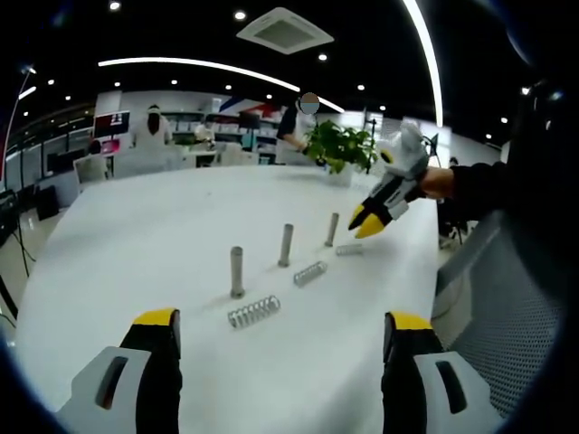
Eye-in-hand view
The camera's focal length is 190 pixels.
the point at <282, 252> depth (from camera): 25 cm
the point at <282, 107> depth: 527 cm
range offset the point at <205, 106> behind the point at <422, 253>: 383 cm
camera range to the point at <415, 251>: 34 cm
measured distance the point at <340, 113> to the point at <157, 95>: 520 cm
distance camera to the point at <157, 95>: 318 cm
